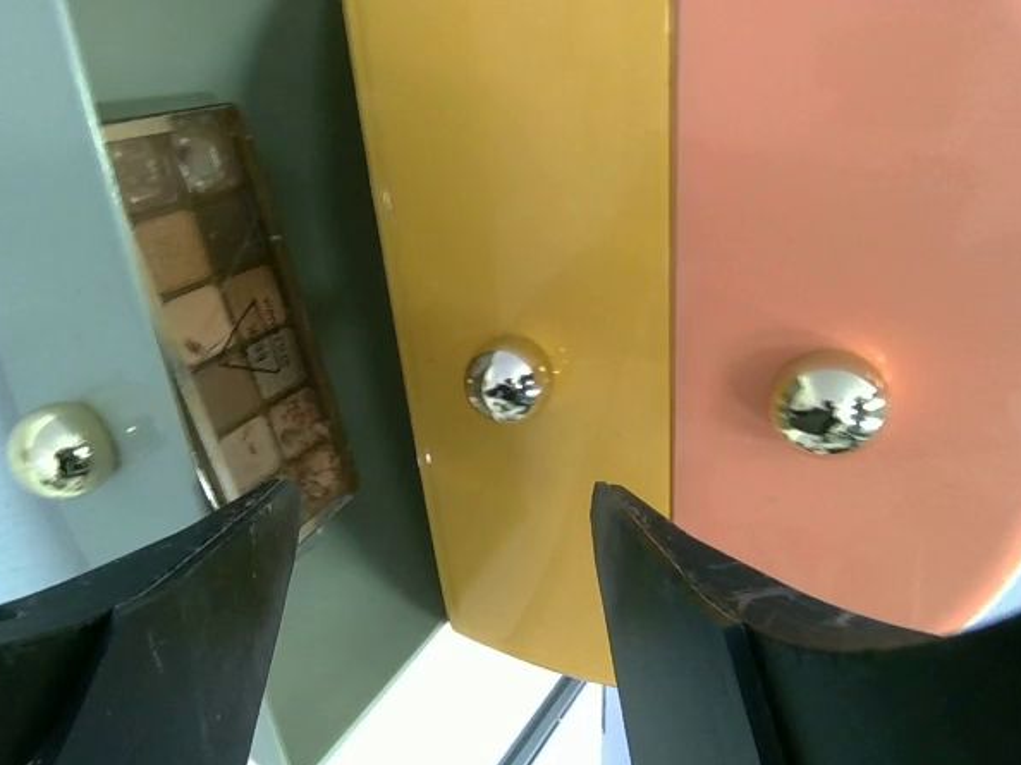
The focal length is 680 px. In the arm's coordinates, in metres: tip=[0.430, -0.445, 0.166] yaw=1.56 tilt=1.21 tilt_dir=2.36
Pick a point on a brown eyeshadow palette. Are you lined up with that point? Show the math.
Brown eyeshadow palette: at (251, 385)
Spot straight below the gripper: (200, 458)
Offset right in the image ~ 0.022 m
Offset up in the image ~ 0.018 m
Image right, in the arm's axes = (cos(yaw), sin(yaw)) = (cos(1.56), sin(1.56)) = (0.011, 1.000)
Image up, in the arm's axes = (-sin(yaw), cos(yaw)) = (-1.000, 0.011)
Move = offset right * image right + offset up * image up = 0.022 * (0.011, 1.000) + 0.018 * (-1.000, 0.011) = (-0.018, 0.022) m
New position = tip + move = (0.430, -0.445) + (-0.018, 0.022) = (0.412, -0.423) m
Distance to move = sqrt((-0.018)**2 + 0.022**2) = 0.028 m
Lined up (within 0.02 m)? 0.028 >= 0.02, so no
